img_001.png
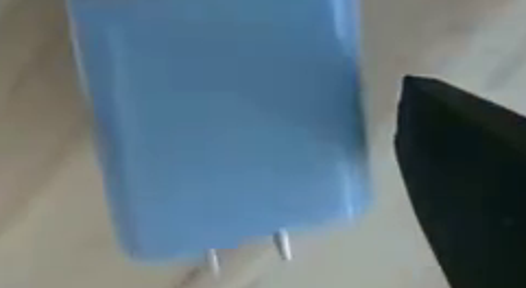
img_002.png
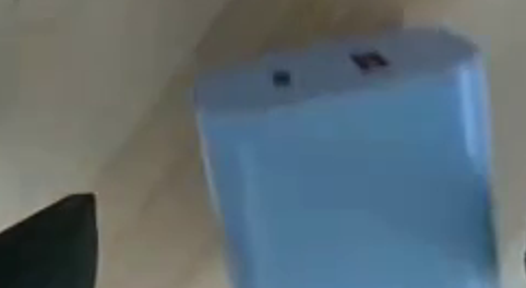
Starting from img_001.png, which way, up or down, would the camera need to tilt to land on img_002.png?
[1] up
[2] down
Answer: [1] up
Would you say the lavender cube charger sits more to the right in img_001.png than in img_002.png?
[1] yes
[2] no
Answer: [2] no
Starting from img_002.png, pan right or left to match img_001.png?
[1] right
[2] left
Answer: [1] right
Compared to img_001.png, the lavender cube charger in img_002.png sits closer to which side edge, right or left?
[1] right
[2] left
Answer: [1] right
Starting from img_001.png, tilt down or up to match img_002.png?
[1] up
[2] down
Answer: [1] up
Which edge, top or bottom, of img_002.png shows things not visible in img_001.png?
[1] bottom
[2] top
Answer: [2] top
